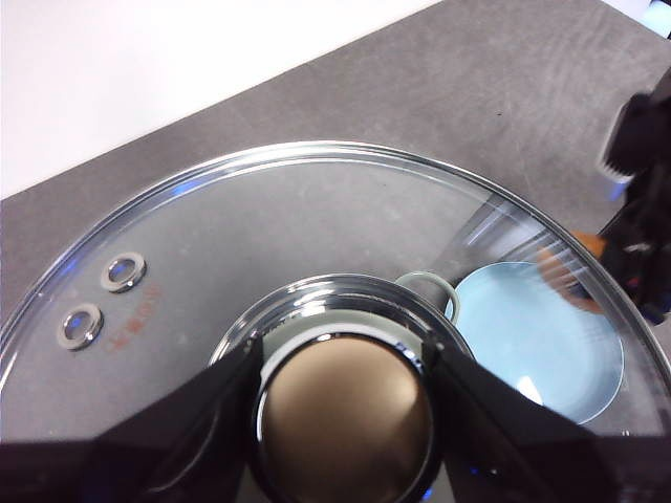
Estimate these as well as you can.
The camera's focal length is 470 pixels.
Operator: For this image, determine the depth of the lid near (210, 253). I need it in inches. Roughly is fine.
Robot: Its depth is about 23 inches.
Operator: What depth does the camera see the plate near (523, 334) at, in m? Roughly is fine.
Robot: Its depth is about 0.56 metres.
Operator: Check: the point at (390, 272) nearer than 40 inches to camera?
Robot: Yes
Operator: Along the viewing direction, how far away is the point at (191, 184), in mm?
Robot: Estimated at 228 millimetres.
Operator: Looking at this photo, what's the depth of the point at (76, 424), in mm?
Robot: That's 490 millimetres.
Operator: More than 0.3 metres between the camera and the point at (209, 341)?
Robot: Yes
